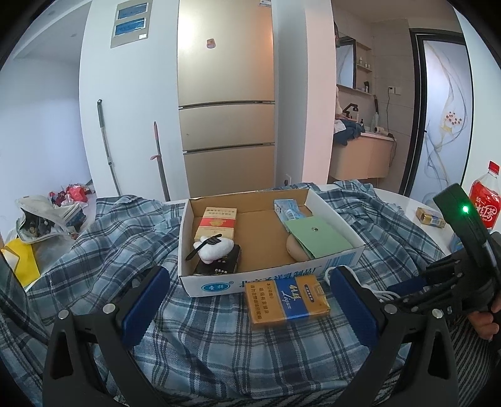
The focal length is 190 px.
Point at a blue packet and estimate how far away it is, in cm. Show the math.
Position in the image: (288, 210)
Endpoints: (278, 217), (297, 206)
Apparent size = √((297 - 278)² + (217 - 206)²) = 22 px
Physical size ≈ 4.0 cm
Depth = focal length · physical size / apparent size = 190 · 4.0 / 22 = 34.5 cm
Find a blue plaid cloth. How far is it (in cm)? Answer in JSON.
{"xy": [219, 338], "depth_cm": 16.3}
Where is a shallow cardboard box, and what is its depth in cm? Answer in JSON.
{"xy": [327, 213], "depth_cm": 32.0}
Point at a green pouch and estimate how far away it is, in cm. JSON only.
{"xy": [316, 239], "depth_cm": 25.4}
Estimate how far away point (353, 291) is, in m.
0.079
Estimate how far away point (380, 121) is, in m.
1.581
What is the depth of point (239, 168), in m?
1.085
